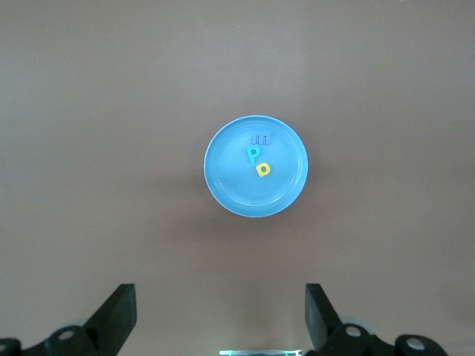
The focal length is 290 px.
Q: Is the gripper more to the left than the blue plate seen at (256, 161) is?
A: yes
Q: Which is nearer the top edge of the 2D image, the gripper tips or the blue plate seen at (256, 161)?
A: the blue plate seen at (256, 161)
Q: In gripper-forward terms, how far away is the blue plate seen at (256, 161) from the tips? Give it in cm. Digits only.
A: 40.0
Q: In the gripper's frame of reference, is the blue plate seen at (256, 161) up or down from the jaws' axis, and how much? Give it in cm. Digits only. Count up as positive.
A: +6.6
